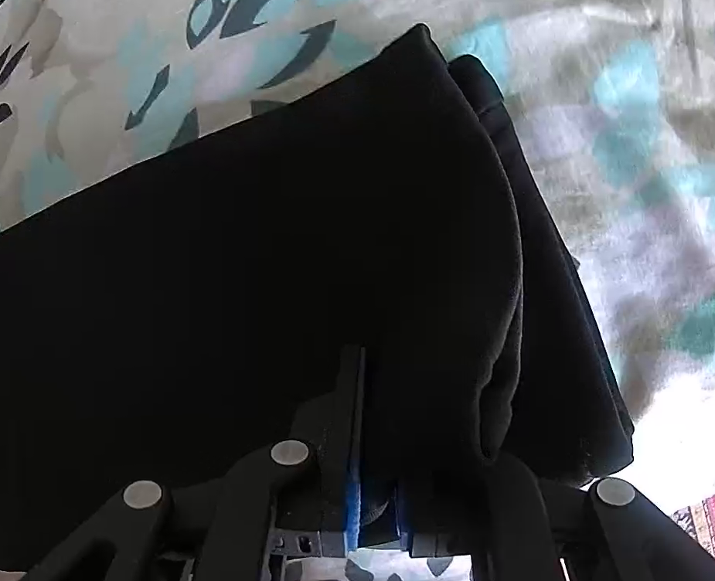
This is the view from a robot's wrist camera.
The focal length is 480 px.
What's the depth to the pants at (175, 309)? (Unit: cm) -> 15cm
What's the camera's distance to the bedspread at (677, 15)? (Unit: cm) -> 12cm
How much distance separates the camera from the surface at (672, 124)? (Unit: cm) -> 12cm
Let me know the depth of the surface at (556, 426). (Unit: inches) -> 4in
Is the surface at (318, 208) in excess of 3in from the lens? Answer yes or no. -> yes
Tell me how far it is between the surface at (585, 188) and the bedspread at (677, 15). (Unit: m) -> 0.08m
